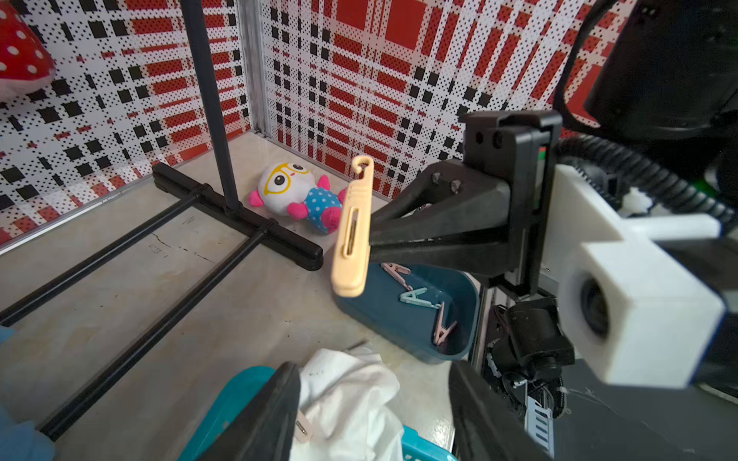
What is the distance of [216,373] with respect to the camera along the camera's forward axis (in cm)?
35.3

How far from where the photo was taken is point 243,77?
68.2 cm

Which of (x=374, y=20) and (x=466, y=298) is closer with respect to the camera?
(x=466, y=298)

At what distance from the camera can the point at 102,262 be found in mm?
398

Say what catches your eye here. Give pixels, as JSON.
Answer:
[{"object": "dark blue tray", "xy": [398, 323]}]

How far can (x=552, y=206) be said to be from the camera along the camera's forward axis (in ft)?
0.428

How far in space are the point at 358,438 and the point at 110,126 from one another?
0.656 meters

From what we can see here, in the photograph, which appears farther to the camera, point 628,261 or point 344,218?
point 344,218

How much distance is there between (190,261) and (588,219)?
0.532 metres

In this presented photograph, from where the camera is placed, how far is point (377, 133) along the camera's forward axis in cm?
65.5

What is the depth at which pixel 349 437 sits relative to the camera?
23.2 centimetres

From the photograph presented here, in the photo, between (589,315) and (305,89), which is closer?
(589,315)

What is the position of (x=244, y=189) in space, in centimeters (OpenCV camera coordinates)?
(-28.9, -8.0, 58.2)

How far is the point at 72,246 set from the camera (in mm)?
422

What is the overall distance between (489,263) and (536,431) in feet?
1.327

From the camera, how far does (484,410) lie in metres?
0.067

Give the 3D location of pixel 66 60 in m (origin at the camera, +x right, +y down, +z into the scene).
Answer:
(-0.476, -0.244, 0.401)

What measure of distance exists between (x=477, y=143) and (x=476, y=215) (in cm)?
4.7
